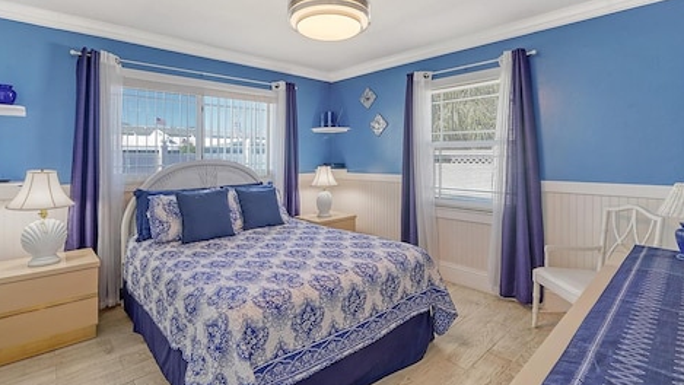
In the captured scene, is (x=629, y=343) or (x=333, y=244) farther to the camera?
(x=333, y=244)

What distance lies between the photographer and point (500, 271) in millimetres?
3373

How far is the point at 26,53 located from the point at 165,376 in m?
2.73

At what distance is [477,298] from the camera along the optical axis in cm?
348

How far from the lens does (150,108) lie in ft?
11.4

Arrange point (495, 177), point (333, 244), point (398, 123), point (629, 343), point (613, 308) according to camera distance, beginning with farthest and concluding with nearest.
point (398, 123)
point (495, 177)
point (333, 244)
point (613, 308)
point (629, 343)

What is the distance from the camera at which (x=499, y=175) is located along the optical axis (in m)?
3.35

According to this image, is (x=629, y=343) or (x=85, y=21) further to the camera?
(x=85, y=21)

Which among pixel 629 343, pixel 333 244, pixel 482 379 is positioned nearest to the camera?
pixel 629 343

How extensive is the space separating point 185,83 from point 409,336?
3.13 metres

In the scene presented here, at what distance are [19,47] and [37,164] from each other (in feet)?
3.07

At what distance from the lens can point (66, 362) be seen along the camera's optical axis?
2.40 meters

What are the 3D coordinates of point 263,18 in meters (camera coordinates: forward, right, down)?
(2.98, -0.68, -1.50)

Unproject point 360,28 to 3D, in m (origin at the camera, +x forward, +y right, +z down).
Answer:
(2.13, 0.11, -1.00)

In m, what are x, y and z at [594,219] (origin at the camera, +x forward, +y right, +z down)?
(2.95, 2.02, 0.21)

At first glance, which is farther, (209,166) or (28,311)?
(209,166)

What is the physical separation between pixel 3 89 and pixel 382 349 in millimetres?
3256

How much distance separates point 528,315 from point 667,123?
177cm

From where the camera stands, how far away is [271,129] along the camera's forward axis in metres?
4.29

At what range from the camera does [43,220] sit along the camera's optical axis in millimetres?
2568

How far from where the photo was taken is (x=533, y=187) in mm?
3144

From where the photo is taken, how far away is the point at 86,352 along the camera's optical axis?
2.52 m

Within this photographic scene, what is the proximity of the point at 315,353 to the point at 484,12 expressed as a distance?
2.85m
